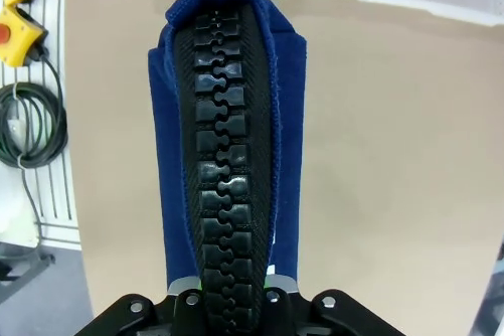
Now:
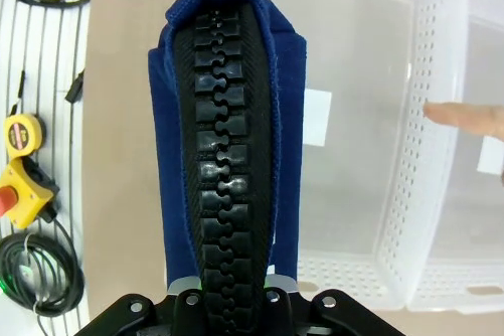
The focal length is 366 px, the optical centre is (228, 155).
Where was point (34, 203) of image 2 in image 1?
[25, 34]
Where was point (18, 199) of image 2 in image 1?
[10, 36]
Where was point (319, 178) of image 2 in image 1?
out of view
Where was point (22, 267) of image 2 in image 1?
[10, 121]
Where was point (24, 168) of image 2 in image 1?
[18, 12]
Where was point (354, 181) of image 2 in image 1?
out of view
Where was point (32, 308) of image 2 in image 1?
[18, 164]
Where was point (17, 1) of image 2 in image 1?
out of view
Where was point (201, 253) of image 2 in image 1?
on the gripper
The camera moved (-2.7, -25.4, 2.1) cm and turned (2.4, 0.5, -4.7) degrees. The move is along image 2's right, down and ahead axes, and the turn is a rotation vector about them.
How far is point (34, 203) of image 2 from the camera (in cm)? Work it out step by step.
In image 1: (25, 34)
Lens distortion: too large to triangulate
Estimated depth ≈ 46.2 cm
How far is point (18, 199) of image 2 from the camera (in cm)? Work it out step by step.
In image 1: (10, 36)
Lens distortion: too large to triangulate
Estimated depth ≈ 46.1 cm
